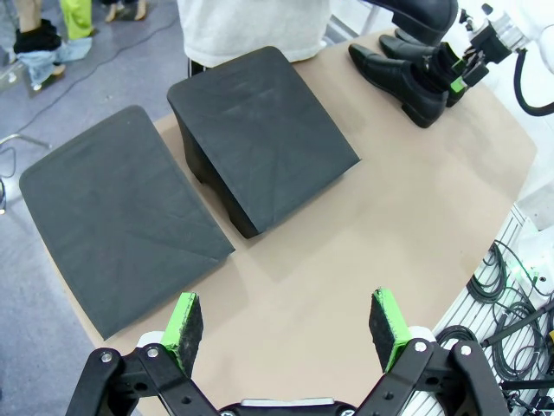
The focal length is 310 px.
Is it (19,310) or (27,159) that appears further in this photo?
(27,159)

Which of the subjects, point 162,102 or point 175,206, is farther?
point 162,102

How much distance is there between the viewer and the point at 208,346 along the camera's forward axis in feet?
1.333

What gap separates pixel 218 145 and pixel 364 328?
1.153ft

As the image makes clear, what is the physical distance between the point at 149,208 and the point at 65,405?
50.79 inches

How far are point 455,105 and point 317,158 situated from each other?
51.9cm

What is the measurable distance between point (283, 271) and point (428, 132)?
465mm

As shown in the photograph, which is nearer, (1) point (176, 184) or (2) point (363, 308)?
(1) point (176, 184)

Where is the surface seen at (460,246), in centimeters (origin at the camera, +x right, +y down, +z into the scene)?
(36.0, 6.9, 54.1)

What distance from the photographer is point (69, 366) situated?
3.385 feet

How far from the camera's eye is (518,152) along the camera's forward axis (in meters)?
0.703

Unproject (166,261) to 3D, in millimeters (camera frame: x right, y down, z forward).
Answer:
(-140, 63, 376)

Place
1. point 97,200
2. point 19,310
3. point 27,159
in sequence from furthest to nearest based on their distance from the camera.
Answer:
1. point 27,159
2. point 19,310
3. point 97,200

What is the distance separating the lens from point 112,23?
1867 millimetres

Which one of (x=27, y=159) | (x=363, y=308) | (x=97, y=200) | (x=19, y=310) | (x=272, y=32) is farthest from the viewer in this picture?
(x=27, y=159)

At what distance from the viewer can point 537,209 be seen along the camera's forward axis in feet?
5.105

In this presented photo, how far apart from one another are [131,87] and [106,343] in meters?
1.707

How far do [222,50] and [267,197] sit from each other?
31.7 centimetres

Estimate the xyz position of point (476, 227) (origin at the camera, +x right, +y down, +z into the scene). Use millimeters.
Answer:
(420, 34, 567)

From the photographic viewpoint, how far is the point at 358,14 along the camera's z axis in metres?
2.078

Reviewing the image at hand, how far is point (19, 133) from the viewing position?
141.6 centimetres

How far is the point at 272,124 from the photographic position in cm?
46.0

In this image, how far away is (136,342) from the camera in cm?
38.3
